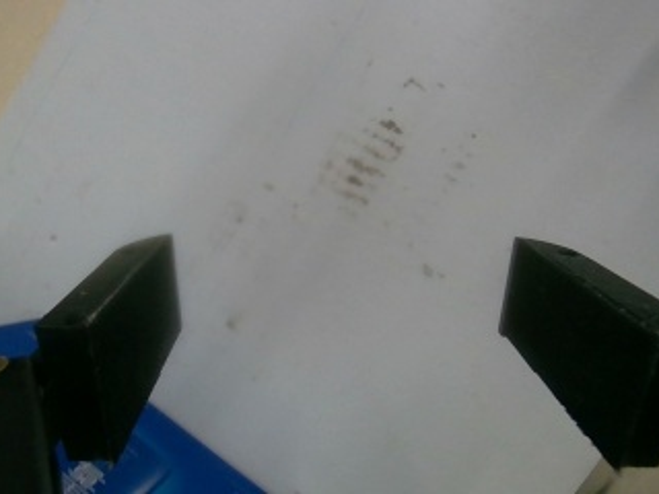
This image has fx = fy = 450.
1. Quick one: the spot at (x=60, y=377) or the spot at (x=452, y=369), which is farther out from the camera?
spot at (x=452, y=369)
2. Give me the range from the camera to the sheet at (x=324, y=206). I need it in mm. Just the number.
317
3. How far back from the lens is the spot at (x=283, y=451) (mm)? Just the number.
317
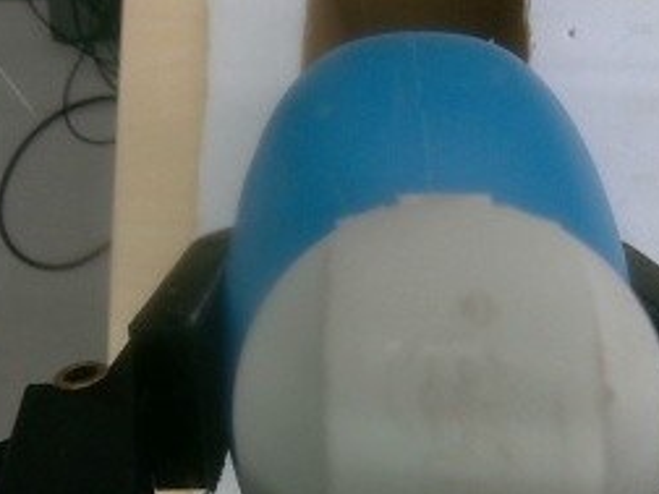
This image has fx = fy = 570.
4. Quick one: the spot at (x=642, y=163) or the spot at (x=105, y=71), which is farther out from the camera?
spot at (x=105, y=71)
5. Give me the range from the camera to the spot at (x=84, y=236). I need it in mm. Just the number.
1183
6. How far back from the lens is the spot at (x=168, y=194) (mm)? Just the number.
459
